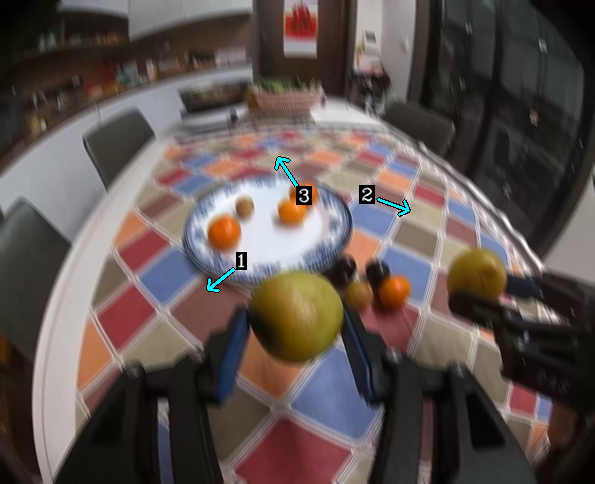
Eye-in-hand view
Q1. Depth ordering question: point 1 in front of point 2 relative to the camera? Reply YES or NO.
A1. YES

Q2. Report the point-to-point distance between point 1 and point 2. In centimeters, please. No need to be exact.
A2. roughly 32 cm

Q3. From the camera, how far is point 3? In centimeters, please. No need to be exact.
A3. roughly 45 cm

